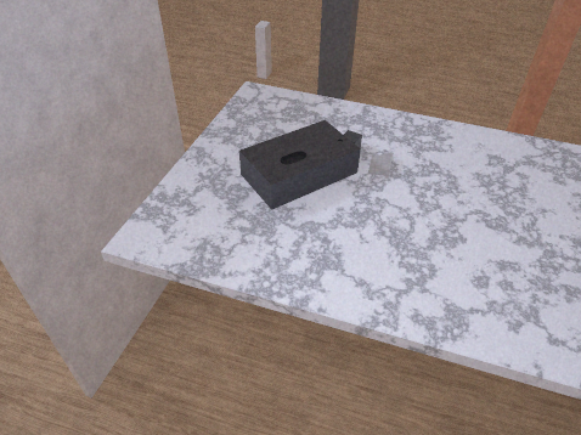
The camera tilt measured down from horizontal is 45°.
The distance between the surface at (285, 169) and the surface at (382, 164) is 234 millimetres.
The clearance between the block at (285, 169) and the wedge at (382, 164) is 23 millimetres.
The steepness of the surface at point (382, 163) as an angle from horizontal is 24°.
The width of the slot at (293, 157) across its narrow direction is 29 millimetres.
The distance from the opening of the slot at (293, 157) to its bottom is 12 millimetres.
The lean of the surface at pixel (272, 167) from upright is 90°.
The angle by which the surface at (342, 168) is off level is 90°.
